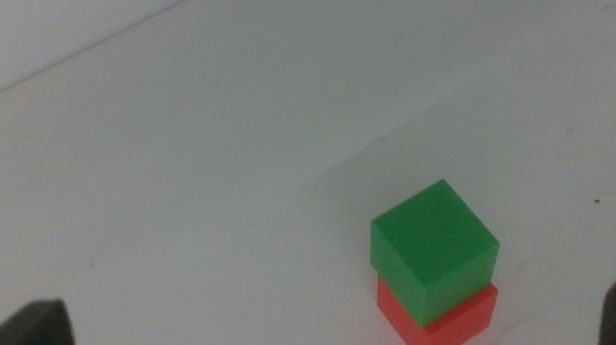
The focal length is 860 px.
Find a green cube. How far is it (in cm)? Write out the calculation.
Position in the image: (433, 243)
Endpoints: (399, 205), (468, 297)
Apparent size = √((468 − 399)² + (297 − 205)²) = 115 px
Real size ≈ 6.4 cm
Distance = focal length × real size ÷ apparent size = 860 × 6.4 ÷ 115 = 47.9 cm
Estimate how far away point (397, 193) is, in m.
0.607
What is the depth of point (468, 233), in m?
0.453
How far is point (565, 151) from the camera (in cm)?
61.6
